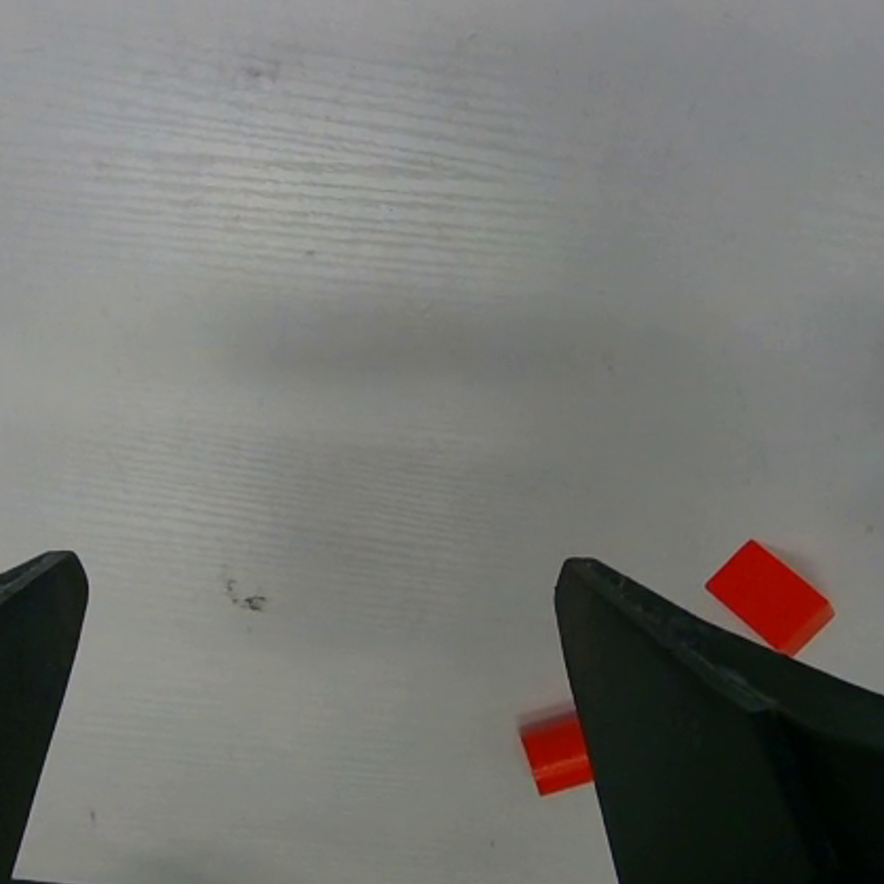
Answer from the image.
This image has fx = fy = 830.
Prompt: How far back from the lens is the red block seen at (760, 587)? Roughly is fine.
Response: The camera is separated from the red block seen at (760, 587) by 12 in.

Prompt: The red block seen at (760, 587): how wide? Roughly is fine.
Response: The real width of the red block seen at (760, 587) is roughly 1 in.

